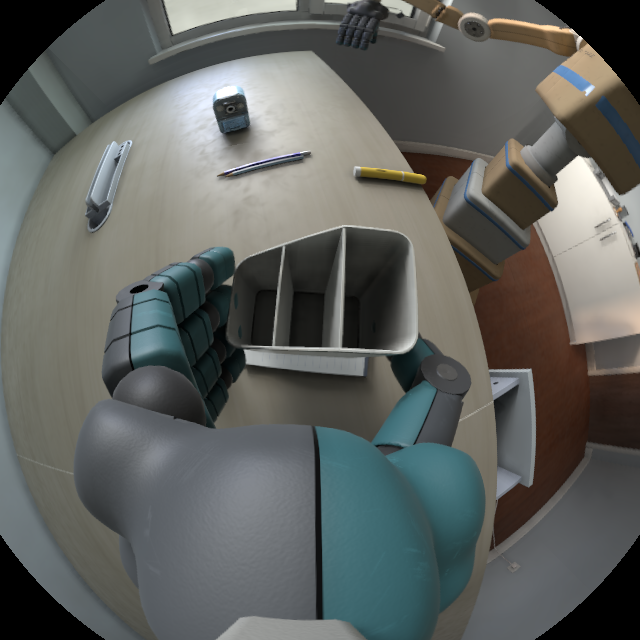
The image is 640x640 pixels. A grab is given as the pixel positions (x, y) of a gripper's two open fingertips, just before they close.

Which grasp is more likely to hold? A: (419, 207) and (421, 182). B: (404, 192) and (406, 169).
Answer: B

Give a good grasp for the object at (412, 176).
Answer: [[374, 187], [385, 167]]

